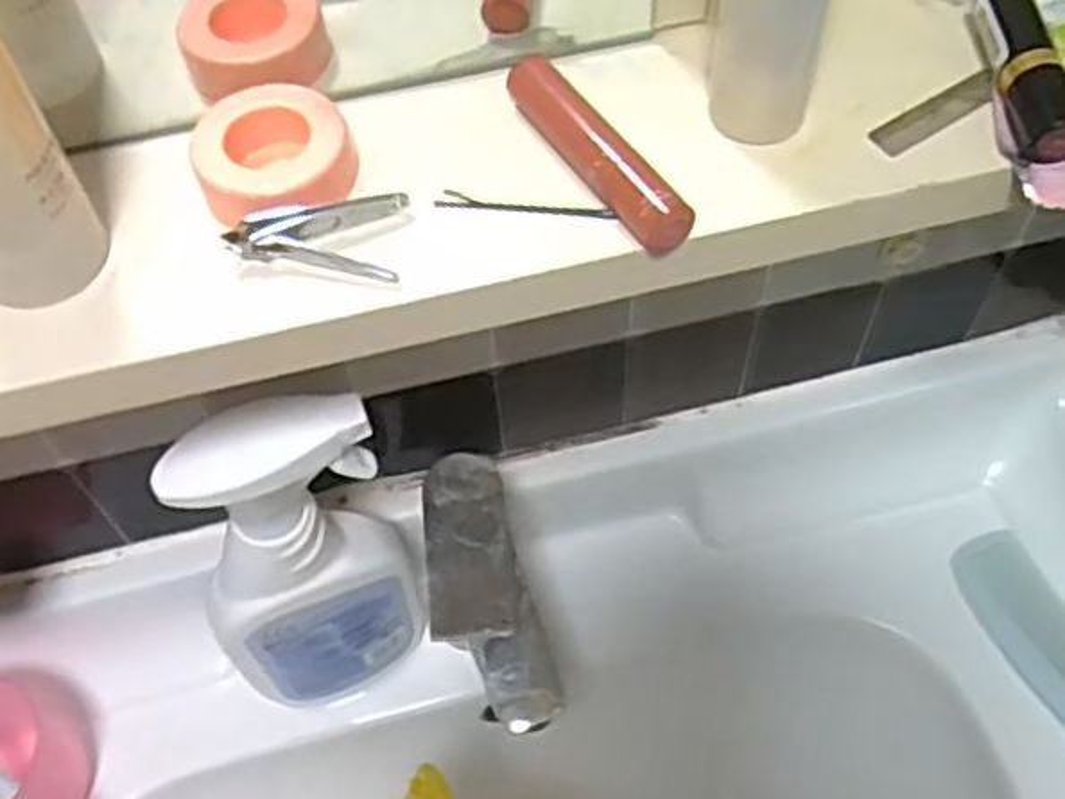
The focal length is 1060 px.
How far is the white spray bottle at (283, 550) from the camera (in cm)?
55.0
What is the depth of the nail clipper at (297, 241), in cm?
34.4
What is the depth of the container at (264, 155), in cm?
35.1
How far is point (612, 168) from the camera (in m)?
0.340
